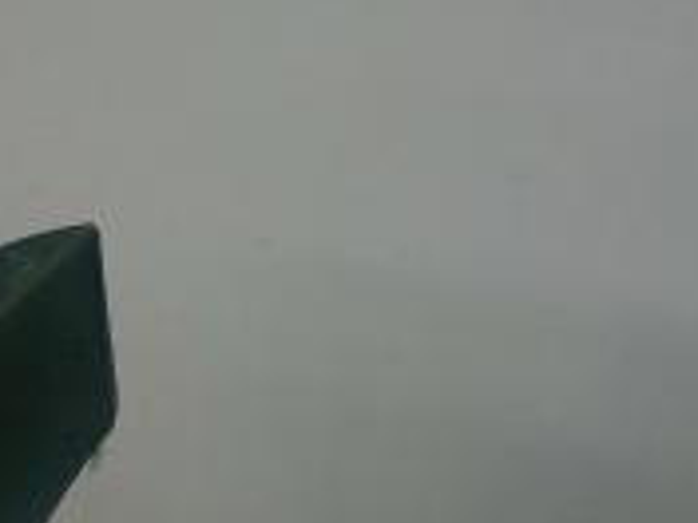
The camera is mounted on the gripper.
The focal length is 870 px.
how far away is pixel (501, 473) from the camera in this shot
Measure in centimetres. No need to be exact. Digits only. 16
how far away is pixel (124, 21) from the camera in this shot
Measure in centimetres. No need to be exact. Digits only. 26
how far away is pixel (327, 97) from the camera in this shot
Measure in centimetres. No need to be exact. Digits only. 22
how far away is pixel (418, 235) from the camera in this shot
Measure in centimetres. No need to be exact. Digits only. 19
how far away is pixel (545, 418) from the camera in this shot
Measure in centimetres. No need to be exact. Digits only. 16
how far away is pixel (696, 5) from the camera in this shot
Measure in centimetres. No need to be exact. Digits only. 21
